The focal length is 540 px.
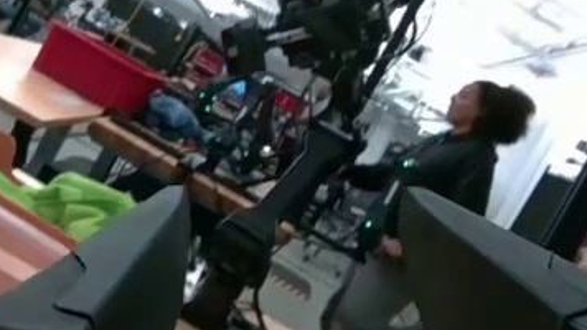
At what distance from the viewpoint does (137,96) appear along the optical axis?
7.061ft

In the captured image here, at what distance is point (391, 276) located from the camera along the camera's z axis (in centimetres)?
214.5

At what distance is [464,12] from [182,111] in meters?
3.54

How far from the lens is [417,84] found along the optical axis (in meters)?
5.08

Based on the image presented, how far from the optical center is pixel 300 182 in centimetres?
82.0

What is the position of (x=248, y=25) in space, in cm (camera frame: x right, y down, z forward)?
(-4.7, -14.2, 53.4)

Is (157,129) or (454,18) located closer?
(157,129)

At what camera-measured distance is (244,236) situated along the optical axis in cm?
74.2

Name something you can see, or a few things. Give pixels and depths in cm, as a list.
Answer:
- person [459,157]: 212.0 cm

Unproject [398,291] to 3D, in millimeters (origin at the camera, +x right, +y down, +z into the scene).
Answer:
(401, 486, 2160)

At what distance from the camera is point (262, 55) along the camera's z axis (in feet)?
1.78

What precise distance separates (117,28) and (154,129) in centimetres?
308.6

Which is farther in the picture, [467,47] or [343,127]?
[467,47]

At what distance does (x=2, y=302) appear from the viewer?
0.197 ft

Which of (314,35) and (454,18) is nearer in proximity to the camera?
(314,35)

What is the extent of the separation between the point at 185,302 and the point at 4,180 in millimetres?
306

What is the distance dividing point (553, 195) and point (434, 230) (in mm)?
3981

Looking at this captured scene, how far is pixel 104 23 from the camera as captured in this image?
15.870 ft
